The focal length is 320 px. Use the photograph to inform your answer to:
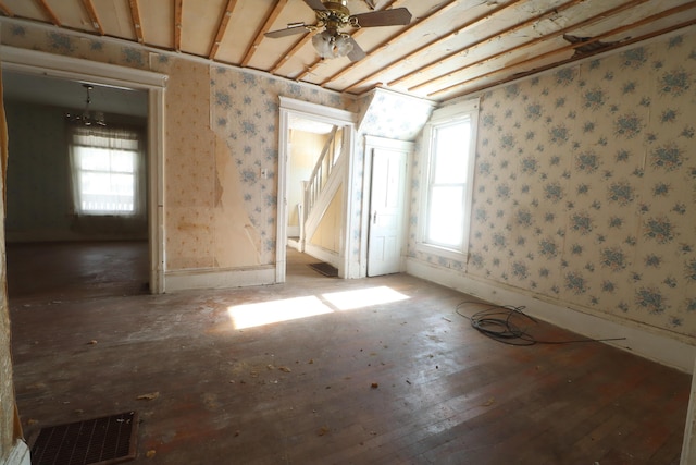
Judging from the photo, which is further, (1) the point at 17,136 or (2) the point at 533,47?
(1) the point at 17,136

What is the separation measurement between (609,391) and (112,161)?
9.85 metres

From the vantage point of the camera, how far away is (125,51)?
3688 millimetres

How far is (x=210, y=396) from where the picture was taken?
2.13 meters

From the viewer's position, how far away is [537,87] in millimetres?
3801

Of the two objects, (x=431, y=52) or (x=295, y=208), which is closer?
(x=431, y=52)

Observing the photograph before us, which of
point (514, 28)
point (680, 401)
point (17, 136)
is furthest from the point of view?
point (17, 136)

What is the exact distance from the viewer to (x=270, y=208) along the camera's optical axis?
4625 mm

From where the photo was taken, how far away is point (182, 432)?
182 centimetres

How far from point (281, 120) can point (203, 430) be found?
150 inches

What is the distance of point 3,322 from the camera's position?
3.90 ft

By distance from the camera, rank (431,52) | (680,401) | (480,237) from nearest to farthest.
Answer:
(680,401) < (431,52) < (480,237)

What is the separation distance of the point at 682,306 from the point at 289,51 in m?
4.47

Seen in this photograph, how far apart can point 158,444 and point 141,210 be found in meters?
7.97

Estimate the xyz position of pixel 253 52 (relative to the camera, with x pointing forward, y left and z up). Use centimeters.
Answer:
(370, 107, 205)

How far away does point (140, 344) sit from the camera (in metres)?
2.79

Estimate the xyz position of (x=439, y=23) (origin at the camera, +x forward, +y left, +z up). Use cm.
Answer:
(290, -82, 187)

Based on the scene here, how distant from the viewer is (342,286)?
480 centimetres

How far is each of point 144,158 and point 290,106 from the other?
18.6 feet

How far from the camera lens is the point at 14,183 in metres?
7.23

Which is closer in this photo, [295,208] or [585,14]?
[585,14]

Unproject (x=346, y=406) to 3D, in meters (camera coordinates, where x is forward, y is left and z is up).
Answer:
(2.10, 0.01, -1.13)

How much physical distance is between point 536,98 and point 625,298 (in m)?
2.36
